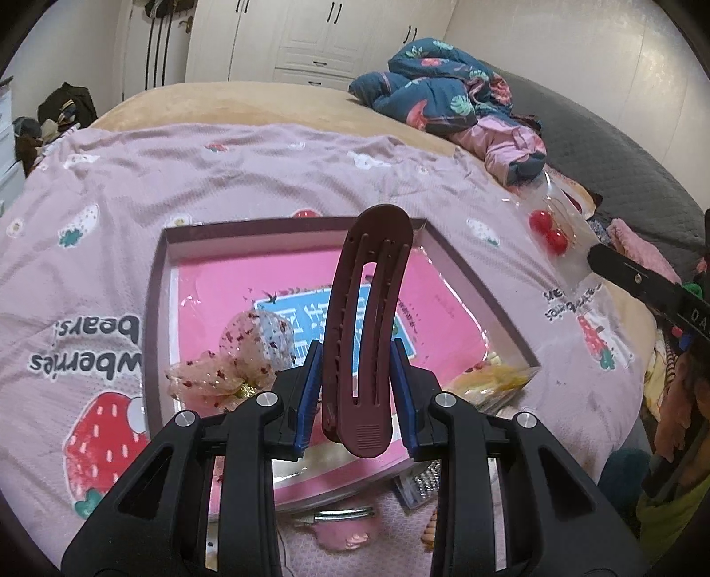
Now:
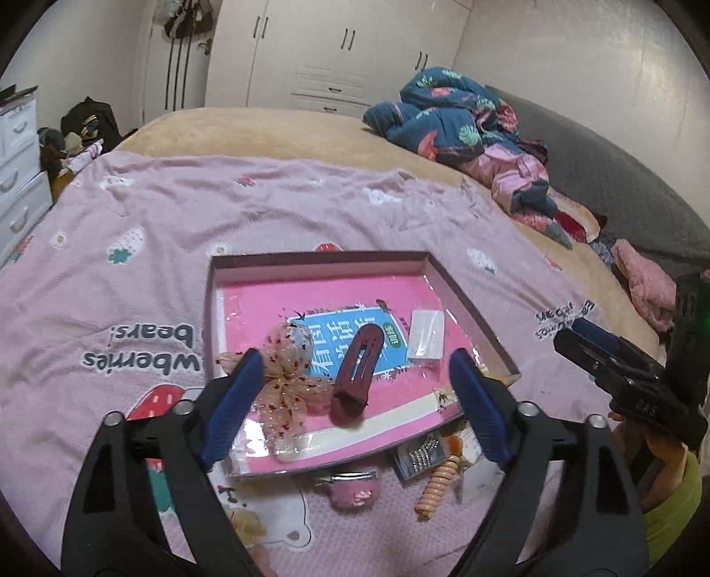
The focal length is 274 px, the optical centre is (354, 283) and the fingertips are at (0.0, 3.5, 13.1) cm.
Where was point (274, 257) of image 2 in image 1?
[241, 226]
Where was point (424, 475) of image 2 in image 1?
[432, 500]
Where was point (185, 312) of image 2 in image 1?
[133, 300]
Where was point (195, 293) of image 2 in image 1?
[145, 275]
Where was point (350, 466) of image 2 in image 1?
[340, 504]
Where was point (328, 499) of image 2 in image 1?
[312, 537]
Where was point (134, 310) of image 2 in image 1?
[79, 300]
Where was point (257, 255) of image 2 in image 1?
[219, 224]
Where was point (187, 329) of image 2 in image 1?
[131, 320]
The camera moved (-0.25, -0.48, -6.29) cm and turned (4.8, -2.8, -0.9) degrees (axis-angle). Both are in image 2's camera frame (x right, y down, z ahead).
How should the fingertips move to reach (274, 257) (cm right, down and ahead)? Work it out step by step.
In image 1: (241, 226)
Lens distortion: too large to triangulate
Depth by eye ≈ 30.7 cm
Right of the camera ≈ -9.2 cm
Down from the camera ≈ -3.0 cm
From the fingertips = (right, down, depth) - fingertips = (-9.2, -3.0, 30.7) - (0.0, 3.5, 13.1) = (-9.2, -6.5, 17.6) cm
If I closed now, would that point be between the fingertips? no
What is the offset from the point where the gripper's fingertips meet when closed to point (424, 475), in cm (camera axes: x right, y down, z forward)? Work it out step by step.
In image 1: (432, 500)
Lens distortion: too large to triangulate
Depth by eye ≈ 18.9 cm
Right of the camera ≈ 6.0 cm
Down from the camera ≈ 16.8 cm
From the fingertips = (right, down, depth) - fingertips = (6.0, 16.8, 18.9) - (0.0, 3.5, 13.1) = (6.0, 13.3, 5.8) cm
If I closed now, would that point be between the fingertips? no
